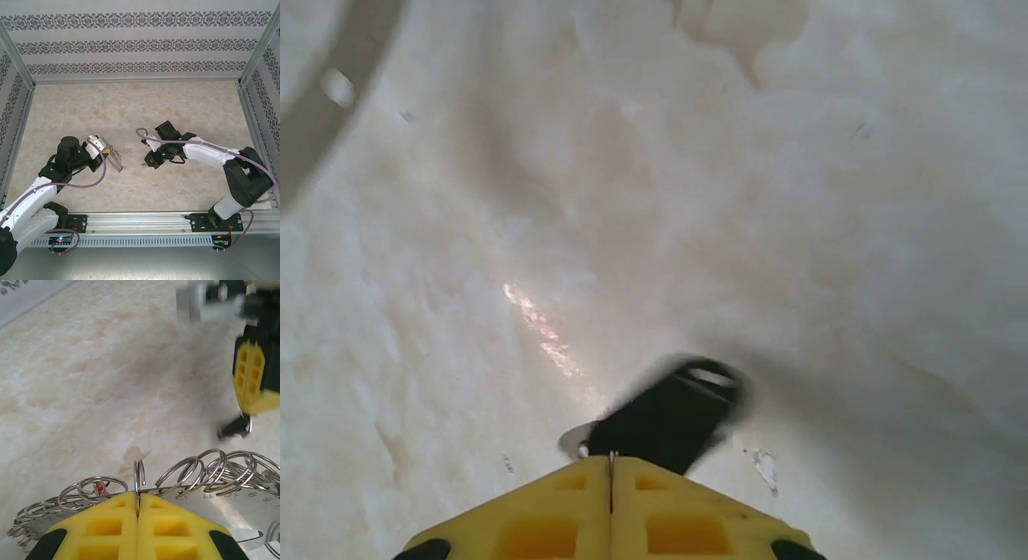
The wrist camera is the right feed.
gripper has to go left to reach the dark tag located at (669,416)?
no
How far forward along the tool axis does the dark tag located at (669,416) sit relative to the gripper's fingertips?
roughly 4.9 cm
